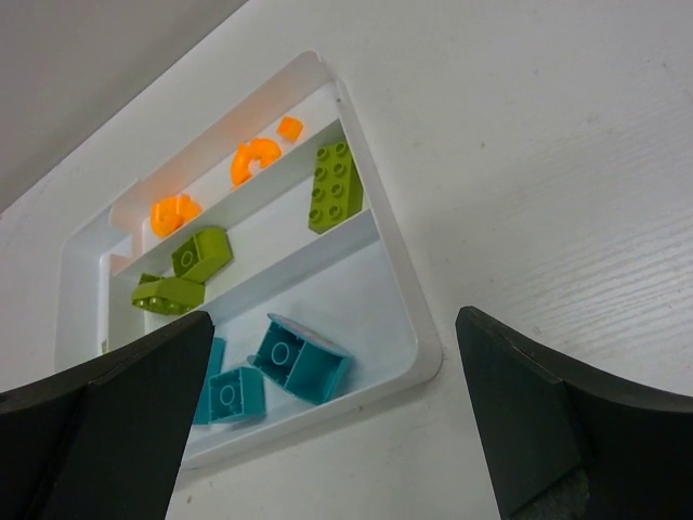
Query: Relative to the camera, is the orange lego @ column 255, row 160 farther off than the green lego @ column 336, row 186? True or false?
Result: true
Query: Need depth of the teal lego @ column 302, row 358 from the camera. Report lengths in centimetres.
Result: That's 24.6 centimetres.
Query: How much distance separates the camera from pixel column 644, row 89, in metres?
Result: 0.227 metres.
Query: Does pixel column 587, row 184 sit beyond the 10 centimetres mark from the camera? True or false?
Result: true
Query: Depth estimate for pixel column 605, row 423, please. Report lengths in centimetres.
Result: It's about 6.4 centimetres away.
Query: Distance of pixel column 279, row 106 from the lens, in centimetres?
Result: Maybe 37.2 centimetres.
